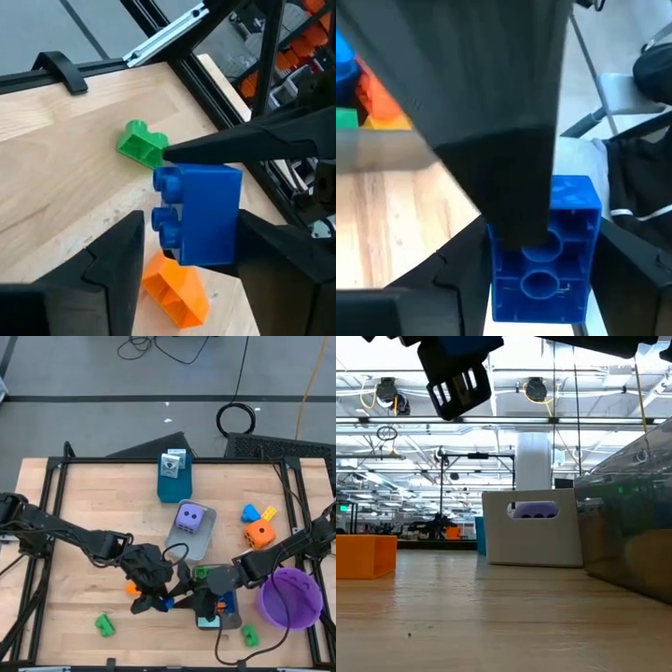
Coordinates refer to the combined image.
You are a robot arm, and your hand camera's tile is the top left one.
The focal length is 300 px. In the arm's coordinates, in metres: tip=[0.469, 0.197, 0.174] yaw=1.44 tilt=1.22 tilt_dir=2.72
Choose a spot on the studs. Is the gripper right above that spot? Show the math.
Studs: at (165, 219)
Spot straight below the gripper: (186, 221)
Offset right in the image ≈ -0.009 m
Offset up in the image ≈ -0.002 m
Image right, in the arm's axes = (cos(yaw), sin(yaw)) = (cos(1.44), sin(1.44)) = (0.130, 0.991)
Image up, in the arm's axes = (-sin(yaw), cos(yaw)) = (-0.991, 0.130)
Move = offset right × image right + offset up × image up = -0.009 × (0.130, 0.991) + (-0.002) × (-0.991, 0.130) = (0.001, -0.009) m
Goal = tip + move = (0.469, 0.197) + (0.001, -0.009) = (0.470, 0.188) m
Distance to move = √(0.001² + (-0.009)²) = 0.009 m
Lined up (within 0.02 m)? 0.009 < 0.02, so yes
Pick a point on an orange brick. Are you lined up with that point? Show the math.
Orange brick: at (175, 289)
Spot straight below the gripper: (186, 221)
Offset right in the image ≈ 0.109 m, ignoring height (the point only appears left of the landing spot because of the viewpoint)
Offset up in the image ≈ 0.045 m, ignoring height (the point only appears below the landing spot because of the viewpoint)
Image right, in the arm's axes = (cos(yaw), sin(yaw)) = (cos(1.44), sin(1.44)) = (0.130, 0.991)
Image up, in the arm's axes = (-sin(yaw), cos(yaw)) = (-0.991, 0.130)
Move = offset right × image right + offset up × image up = 0.109 × (0.130, 0.991) + 0.045 × (-0.991, 0.130) = (-0.030, 0.114) m
Goal = tip + move = (0.469, 0.197) + (-0.030, 0.114) = (0.439, 0.311) m
Distance to move = √((-0.030)² + 0.114²) = 0.118 m
Lined up (within 0.02 m)? 0.118 ≥ 0.02, so no
